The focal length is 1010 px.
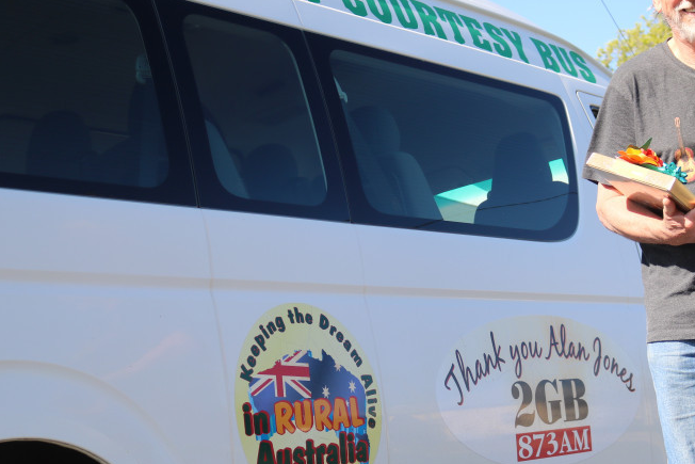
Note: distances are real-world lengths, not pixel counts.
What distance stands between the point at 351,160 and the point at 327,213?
256 millimetres

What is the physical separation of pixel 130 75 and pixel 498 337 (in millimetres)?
1460

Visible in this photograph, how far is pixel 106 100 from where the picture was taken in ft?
8.49

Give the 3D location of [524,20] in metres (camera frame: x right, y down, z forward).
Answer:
(0.74, -0.88, 4.17)

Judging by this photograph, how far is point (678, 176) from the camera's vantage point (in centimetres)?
231

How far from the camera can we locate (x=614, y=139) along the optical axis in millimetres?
2538

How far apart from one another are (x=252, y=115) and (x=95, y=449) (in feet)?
3.50

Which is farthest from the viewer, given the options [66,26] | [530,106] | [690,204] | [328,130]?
[530,106]

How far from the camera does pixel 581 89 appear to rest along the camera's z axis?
14.0 ft

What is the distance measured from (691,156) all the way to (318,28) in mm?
1280

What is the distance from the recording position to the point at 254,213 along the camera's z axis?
8.97 ft

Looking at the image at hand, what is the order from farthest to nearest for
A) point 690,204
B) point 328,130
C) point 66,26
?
point 328,130
point 66,26
point 690,204

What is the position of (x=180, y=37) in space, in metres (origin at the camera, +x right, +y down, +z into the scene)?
(-0.45, -0.53, 2.77)

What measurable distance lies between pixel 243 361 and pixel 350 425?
0.40m

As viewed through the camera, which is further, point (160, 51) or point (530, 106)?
point (530, 106)

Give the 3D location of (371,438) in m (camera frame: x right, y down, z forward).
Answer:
(0.07, 0.58, 2.83)

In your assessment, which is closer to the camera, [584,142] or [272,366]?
[272,366]

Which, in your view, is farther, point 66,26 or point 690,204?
point 66,26

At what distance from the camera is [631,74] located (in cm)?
253

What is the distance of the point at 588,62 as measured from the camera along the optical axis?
455cm

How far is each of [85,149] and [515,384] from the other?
1.63 meters

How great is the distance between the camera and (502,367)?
130 inches

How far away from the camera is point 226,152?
279 centimetres
